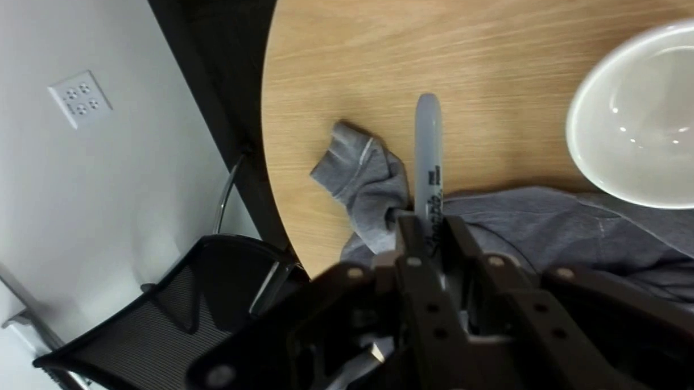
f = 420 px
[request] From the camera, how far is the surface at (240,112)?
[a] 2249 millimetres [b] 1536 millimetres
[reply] b
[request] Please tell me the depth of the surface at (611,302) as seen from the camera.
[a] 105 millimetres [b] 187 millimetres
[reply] a
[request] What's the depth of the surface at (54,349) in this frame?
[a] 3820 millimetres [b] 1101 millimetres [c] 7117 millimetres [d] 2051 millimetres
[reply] b
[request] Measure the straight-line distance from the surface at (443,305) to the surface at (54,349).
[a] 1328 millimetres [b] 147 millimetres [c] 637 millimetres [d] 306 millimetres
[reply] a
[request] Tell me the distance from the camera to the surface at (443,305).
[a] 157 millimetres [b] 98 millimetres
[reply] b
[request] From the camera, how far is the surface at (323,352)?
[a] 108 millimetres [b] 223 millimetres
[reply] a
